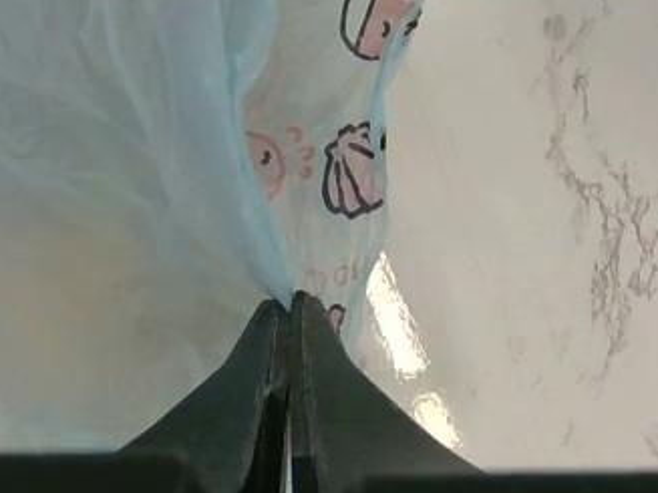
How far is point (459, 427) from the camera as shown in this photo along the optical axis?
41.0 centimetres

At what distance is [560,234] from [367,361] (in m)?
0.119

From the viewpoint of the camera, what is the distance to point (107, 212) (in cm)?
32.6

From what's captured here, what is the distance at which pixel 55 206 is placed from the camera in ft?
1.065

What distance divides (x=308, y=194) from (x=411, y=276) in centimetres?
8.0

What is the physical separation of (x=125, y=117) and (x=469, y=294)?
0.190m

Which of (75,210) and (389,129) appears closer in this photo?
(75,210)

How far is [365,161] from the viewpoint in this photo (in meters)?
0.348

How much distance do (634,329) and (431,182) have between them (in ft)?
0.470

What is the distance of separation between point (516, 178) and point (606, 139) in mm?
54

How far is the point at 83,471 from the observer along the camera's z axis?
3.4 centimetres

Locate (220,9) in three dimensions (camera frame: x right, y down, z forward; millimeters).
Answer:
(-46, -100, 325)

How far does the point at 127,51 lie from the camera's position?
1.041 ft

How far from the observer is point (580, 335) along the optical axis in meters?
0.421

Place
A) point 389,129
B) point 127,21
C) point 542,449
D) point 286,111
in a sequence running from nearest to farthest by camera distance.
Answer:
point 127,21 → point 286,111 → point 389,129 → point 542,449

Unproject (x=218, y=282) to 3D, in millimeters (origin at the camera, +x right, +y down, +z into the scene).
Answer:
(-46, 15, 328)

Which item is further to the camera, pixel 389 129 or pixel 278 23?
pixel 389 129

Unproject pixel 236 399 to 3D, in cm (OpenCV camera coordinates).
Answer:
(-1.1, 1.8, 9.5)

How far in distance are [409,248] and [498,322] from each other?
0.063 m

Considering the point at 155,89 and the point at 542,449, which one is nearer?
the point at 155,89

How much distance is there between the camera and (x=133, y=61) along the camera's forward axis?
0.318 metres

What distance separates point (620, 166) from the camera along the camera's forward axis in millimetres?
414

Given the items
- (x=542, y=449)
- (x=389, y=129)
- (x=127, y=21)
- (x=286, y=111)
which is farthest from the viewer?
(x=542, y=449)
